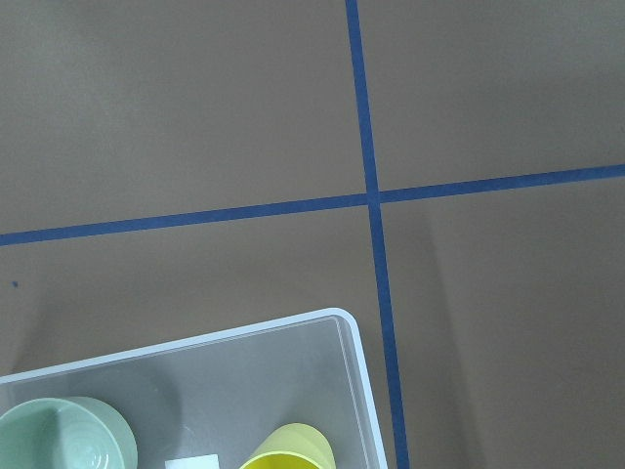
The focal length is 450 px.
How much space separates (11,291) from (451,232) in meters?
0.382

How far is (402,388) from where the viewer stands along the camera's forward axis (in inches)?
14.41

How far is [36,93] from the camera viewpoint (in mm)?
406

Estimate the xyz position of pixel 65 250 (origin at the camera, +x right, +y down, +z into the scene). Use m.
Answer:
(-0.215, 0.012, 0.395)

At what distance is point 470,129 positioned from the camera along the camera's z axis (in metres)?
0.375

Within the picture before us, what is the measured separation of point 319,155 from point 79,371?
0.900ft

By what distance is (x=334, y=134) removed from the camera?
38.3 cm

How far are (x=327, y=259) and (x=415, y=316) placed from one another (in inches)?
3.34

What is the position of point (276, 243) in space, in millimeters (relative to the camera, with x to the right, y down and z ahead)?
(-30, 6, 381)

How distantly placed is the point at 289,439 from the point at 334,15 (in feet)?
1.118

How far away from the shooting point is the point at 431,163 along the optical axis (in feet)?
1.231

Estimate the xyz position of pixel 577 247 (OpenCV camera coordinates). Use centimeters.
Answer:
(21.1, 0.8, 36.2)

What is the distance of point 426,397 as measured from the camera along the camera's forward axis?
36.4 centimetres

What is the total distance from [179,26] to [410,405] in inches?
14.86

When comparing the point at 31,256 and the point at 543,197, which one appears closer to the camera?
the point at 543,197

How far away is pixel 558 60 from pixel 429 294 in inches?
8.67

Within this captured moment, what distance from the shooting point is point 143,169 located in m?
0.394

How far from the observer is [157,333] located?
1.262 ft

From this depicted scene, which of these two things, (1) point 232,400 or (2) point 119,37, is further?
(2) point 119,37

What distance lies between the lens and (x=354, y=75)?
1.263ft
